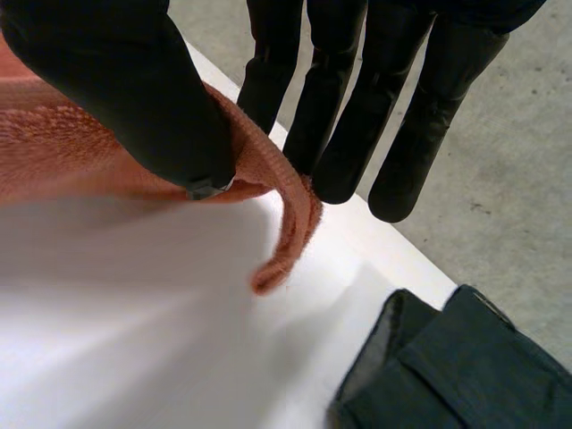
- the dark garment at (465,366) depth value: 9.3 inches.
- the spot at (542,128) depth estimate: 17.9 inches.
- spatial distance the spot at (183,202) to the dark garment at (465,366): 9.6 inches.
